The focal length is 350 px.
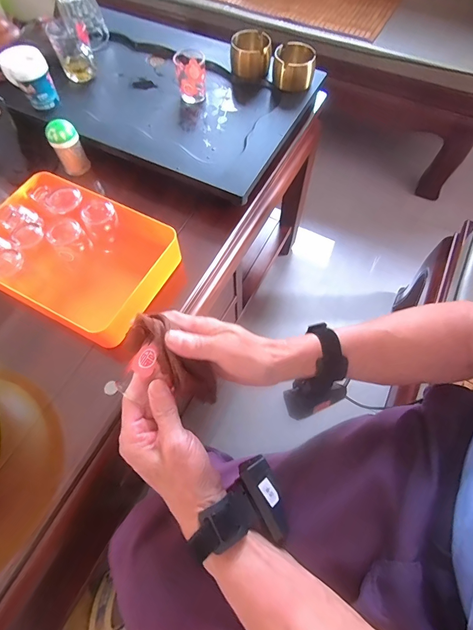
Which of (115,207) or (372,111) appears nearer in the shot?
(115,207)

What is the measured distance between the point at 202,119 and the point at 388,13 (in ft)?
2.717

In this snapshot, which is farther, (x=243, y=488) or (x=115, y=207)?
(x=115, y=207)

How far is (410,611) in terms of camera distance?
31.1 centimetres

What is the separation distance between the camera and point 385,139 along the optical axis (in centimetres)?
121.4

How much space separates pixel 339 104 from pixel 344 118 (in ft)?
0.174

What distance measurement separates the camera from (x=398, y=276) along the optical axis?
3.988 feet

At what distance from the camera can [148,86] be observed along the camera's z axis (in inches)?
27.23

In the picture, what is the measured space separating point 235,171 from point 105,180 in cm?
28.8

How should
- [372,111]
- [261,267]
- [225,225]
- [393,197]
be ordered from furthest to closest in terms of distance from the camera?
1. [393,197]
2. [372,111]
3. [261,267]
4. [225,225]

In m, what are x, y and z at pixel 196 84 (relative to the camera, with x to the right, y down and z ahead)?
(-0.075, -0.438, 0.663)

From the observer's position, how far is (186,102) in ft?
2.173

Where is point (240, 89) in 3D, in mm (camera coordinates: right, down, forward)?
(7, -443, 682)

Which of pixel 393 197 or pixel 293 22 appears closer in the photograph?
pixel 293 22

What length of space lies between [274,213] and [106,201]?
646 millimetres

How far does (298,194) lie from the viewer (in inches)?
39.31

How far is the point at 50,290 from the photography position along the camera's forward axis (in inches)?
21.52

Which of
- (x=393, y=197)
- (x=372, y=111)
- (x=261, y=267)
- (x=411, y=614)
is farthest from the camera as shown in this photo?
(x=393, y=197)

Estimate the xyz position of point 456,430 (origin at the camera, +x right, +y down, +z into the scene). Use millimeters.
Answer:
(248, 129, 393)

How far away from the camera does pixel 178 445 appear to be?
1.028 ft

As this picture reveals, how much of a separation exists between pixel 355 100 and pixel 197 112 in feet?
2.496

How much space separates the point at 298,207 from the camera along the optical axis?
103.1 centimetres

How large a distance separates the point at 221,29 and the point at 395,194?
84.1 cm
